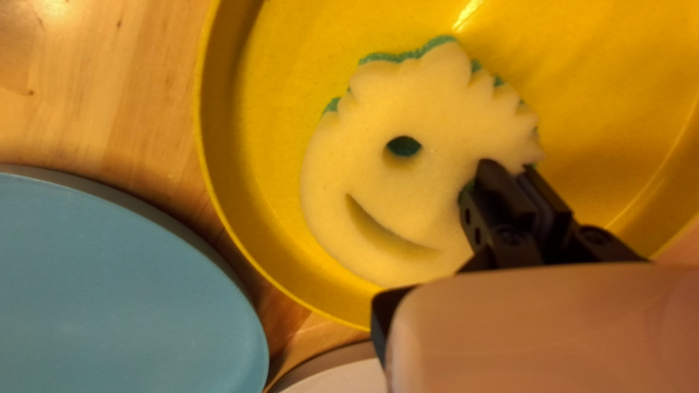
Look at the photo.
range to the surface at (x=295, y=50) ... 16.3 centimeters
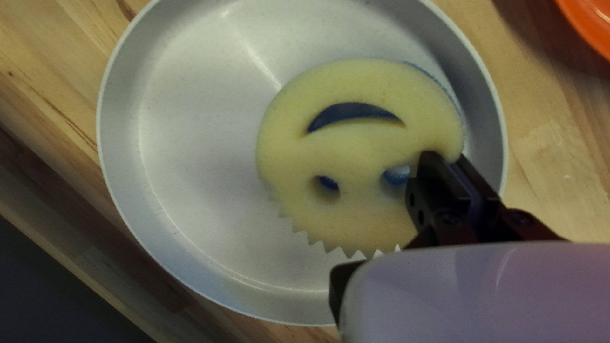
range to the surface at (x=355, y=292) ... 7.3 centimeters
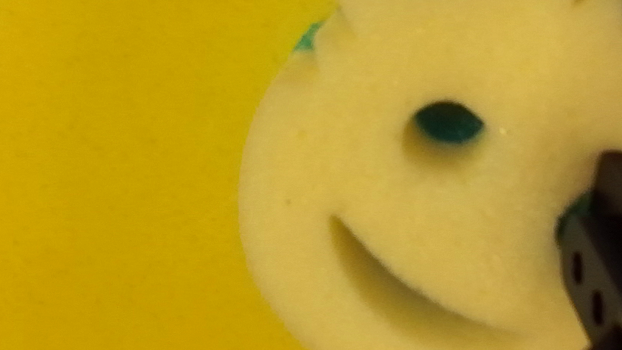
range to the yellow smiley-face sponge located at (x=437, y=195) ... 15.0 centimeters
